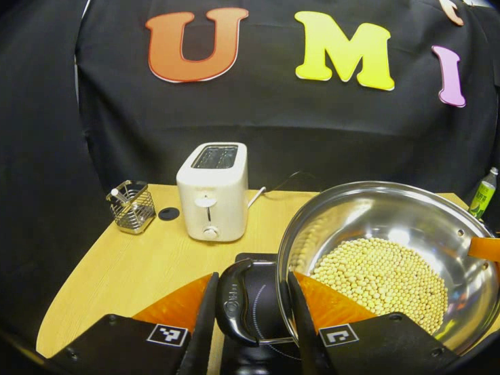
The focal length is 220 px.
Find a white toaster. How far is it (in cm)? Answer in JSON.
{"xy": [211, 174], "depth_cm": 35.6}
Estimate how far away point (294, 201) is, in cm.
55.5
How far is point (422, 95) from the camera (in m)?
0.538
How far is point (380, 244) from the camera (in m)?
0.219
